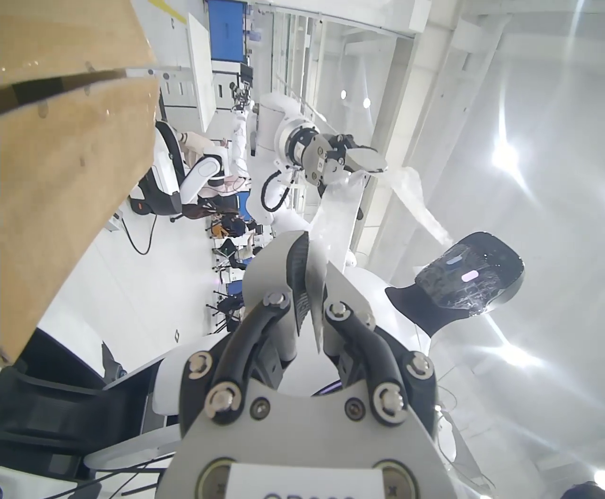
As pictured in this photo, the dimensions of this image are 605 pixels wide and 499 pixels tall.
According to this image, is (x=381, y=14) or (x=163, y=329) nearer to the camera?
(x=163, y=329)

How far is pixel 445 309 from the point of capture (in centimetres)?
50.2

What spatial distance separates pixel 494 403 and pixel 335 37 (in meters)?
8.130

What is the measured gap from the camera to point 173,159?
177.3 centimetres

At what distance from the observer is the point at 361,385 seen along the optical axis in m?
0.063

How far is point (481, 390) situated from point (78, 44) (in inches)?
242.52

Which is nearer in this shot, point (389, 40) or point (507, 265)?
point (507, 265)

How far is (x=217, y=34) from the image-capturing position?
403.7cm

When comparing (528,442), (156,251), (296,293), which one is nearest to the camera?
(296,293)

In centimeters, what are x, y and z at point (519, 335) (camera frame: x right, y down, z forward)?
(370.7, 152.1, 374.5)

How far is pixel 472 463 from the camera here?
4.062 m

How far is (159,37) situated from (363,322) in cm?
347.2

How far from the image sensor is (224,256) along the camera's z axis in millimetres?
4907

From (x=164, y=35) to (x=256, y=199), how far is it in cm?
330.4

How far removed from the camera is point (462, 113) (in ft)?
12.340

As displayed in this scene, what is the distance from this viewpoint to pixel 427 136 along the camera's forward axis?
169.77 inches

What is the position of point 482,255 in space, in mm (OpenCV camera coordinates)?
(390, 15, 494)

